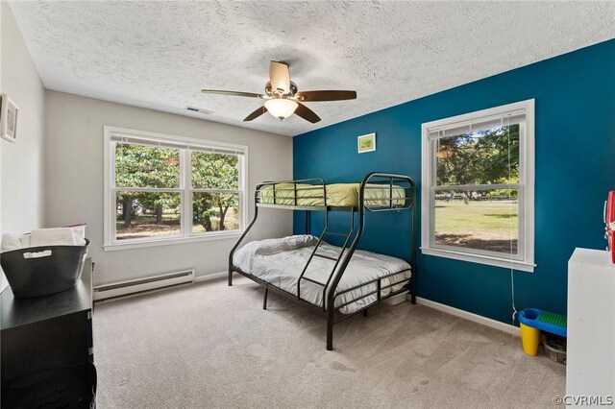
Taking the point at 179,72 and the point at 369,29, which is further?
the point at 179,72

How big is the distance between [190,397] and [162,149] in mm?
2985

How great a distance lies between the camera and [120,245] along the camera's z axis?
10.5 feet

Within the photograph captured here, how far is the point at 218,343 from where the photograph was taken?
88.7 inches

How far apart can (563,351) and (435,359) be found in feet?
2.99

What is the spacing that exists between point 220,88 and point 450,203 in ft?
9.11

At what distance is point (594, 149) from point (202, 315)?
12.2ft

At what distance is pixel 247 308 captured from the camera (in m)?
2.93

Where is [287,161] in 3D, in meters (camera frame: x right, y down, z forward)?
(-0.36, -0.79, 4.91)

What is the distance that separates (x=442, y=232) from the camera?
3000mm

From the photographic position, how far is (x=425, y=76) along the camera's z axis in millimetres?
2514

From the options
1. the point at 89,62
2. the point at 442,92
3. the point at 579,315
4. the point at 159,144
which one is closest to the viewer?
the point at 579,315

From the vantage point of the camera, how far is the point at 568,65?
2.12m

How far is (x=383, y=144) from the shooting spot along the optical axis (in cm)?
348

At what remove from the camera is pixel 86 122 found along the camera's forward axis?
3.02 meters

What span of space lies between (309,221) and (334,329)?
91.3 inches

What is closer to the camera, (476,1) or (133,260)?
(476,1)

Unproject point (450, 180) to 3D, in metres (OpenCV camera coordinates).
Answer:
(1.58, -0.26, 2.93)

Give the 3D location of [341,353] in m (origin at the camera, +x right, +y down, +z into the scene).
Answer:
(0.27, 1.19, 2.11)

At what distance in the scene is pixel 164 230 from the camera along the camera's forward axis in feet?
11.8

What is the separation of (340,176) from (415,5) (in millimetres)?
2608

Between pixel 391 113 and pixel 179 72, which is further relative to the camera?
pixel 391 113

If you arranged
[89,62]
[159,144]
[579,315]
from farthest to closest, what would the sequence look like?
[159,144] > [89,62] > [579,315]
